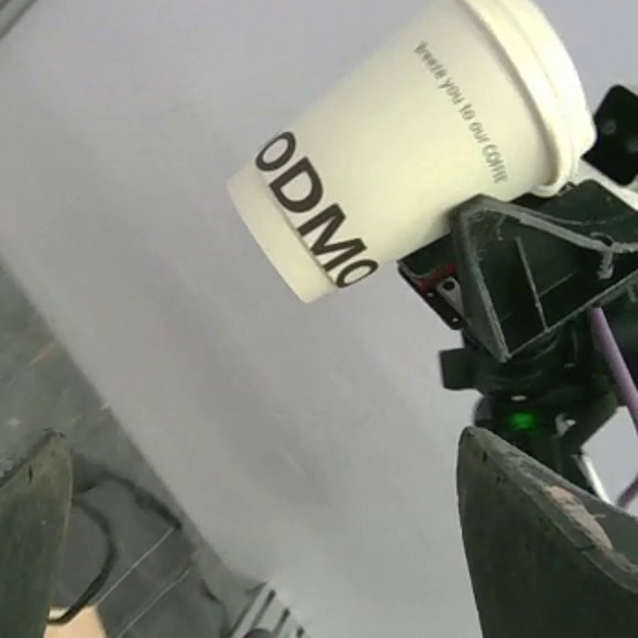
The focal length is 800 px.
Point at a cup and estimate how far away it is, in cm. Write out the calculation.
Location: (453, 121)
Endpoints: (285, 278), (558, 37)
Size in pixels = √((558 - 285)² + (278 - 37)²) = 364 px
Actual size ≈ 12.8 cm
Distance from the camera = focal length · actual size / size in pixels = 800 · 12.8 / 364 = 28.1 cm
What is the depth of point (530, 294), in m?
0.336
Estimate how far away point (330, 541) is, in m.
0.949
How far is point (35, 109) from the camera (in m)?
0.927
